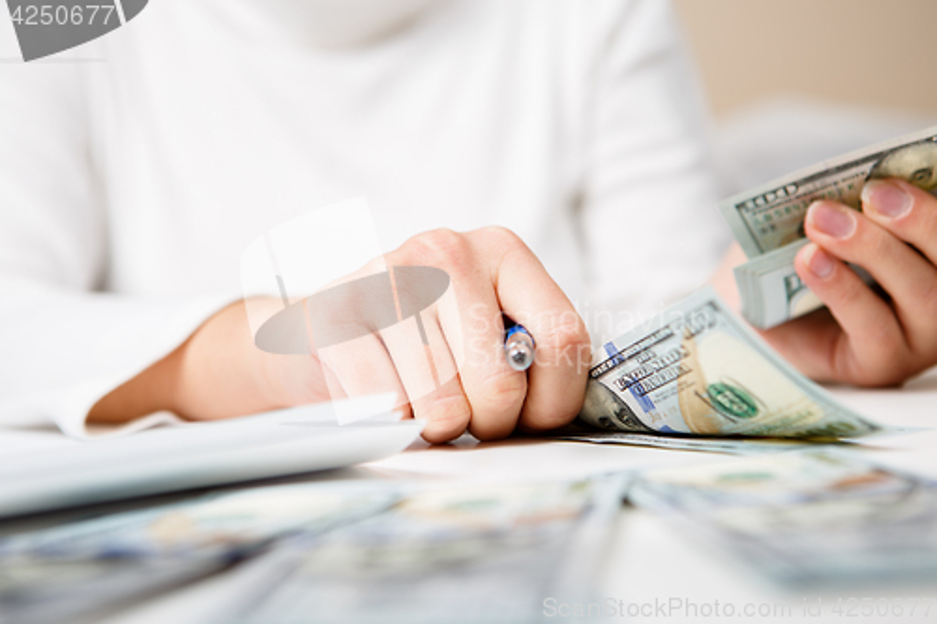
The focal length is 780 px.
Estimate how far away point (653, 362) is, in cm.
25.9
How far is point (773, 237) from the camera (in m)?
0.360
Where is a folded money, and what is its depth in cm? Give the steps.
Position in the image: (707, 383)
Edge pixels: (598, 364), (883, 428)
Span in the image = √((883 - 598)² + (428 - 364)²) = 292 px
Actual span ≈ 9.5 cm
Distance = focal length · actual span / span in the image = 780 · 9.5 / 292 = 25.4 cm
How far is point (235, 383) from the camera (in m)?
0.353
